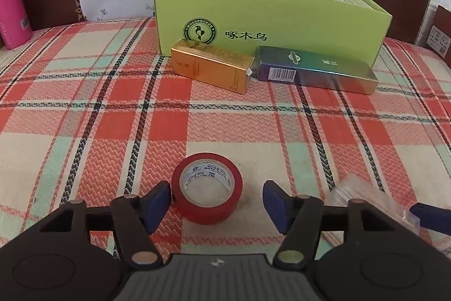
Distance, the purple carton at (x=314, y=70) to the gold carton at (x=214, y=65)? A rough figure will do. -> approximately 10 centimetres
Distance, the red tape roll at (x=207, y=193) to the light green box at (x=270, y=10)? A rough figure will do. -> approximately 19 centimetres
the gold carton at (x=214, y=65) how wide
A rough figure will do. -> approximately 4 centimetres
